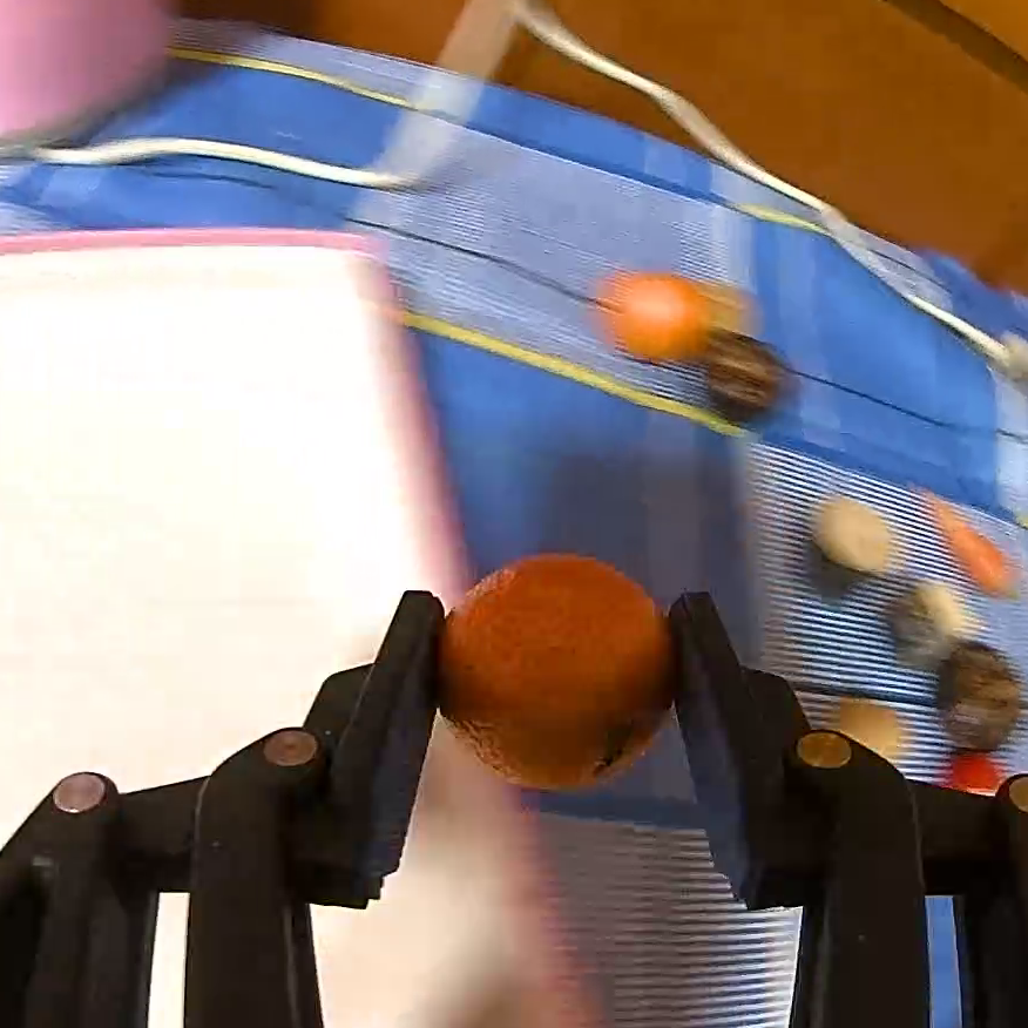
Question: The carrot doesn't move. Which way, right or left, does the dark round fruit at (745, 371) need to travel in the image to reach it? Answer in JSON.
Answer: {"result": "right"}

Question: If the fingers spread to 5.1 cm, is the dark round fruit at (745, 371) too wide for them? Answer in JSON.
Answer: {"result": false}

Question: To head to the carrot, should the dark round fruit at (745, 371) move down or up in the image? Answer in JSON.
Answer: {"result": "down"}

